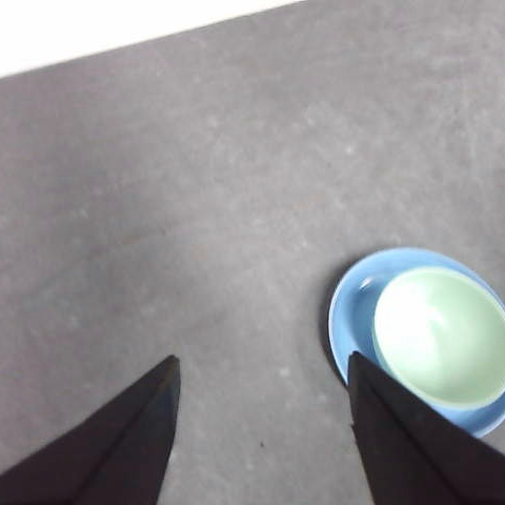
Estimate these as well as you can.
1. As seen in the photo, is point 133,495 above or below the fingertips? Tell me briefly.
Point 133,495 appears below the fingertips in the photo.
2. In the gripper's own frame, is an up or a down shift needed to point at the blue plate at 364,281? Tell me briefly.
It's down in the gripper's frame.
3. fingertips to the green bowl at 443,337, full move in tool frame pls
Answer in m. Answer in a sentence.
You'd move 0.186 m to the right, 0.189 m down and 0.337 m forward.
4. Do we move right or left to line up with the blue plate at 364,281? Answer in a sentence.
For alignment with the blue plate at 364,281, the direction of travel is right.
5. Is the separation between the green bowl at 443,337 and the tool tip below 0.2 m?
no
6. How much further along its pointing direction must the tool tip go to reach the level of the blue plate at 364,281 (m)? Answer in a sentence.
The approach depth from the fingertips to the blue plate at 364,281 is about 0.364 m.
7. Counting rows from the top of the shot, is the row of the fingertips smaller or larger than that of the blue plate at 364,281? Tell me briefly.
The row number is larger for the fingertips.
